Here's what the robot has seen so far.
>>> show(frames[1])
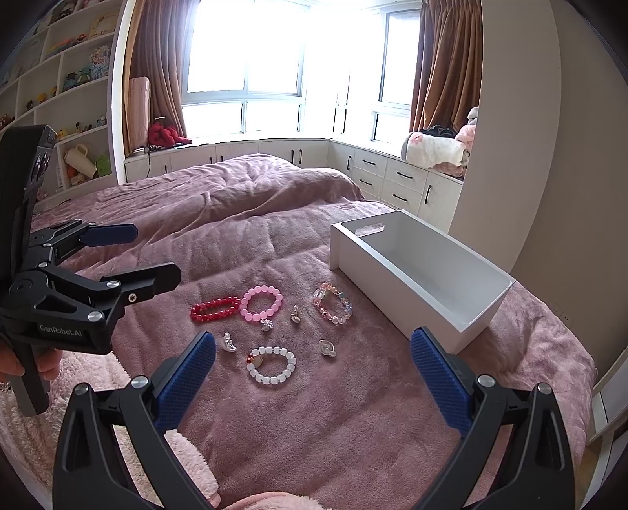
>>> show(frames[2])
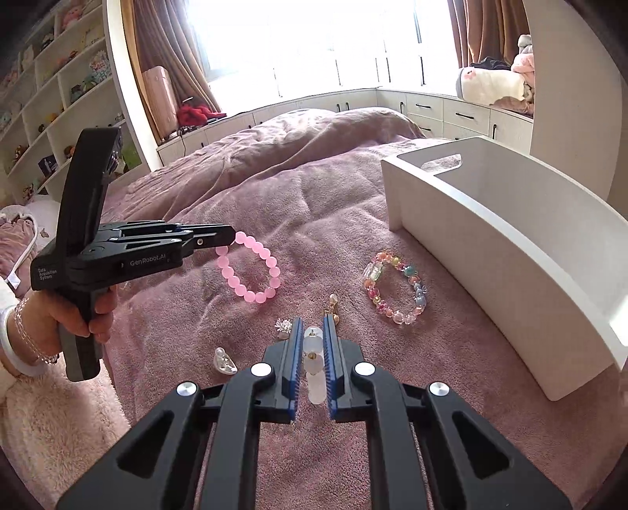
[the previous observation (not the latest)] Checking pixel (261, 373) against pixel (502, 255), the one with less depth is pixel (261, 373).
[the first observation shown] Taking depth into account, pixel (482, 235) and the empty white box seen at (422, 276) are 0.729 m apart.
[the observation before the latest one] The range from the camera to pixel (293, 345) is 0.328 m.
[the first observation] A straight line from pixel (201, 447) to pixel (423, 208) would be 1.685 m long.
